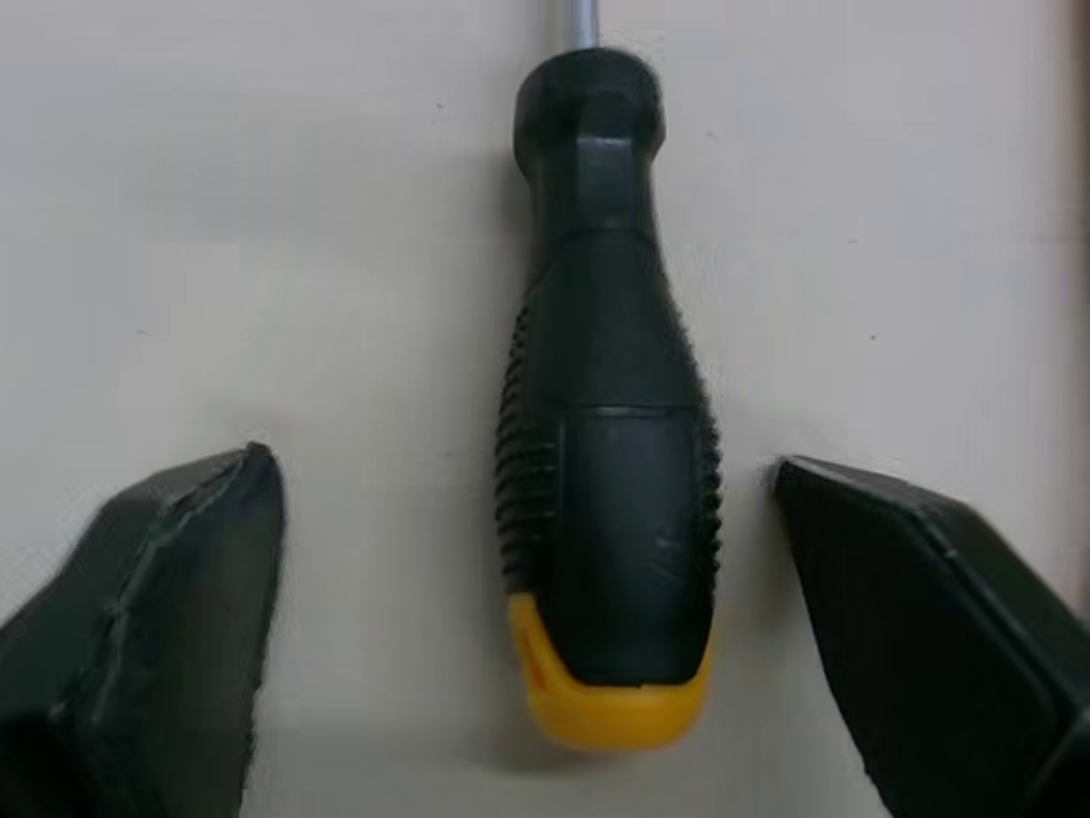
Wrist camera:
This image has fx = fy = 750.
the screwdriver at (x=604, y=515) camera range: 80 millimetres
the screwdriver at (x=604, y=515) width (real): 24 millimetres
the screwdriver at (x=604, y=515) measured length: 87 millimetres
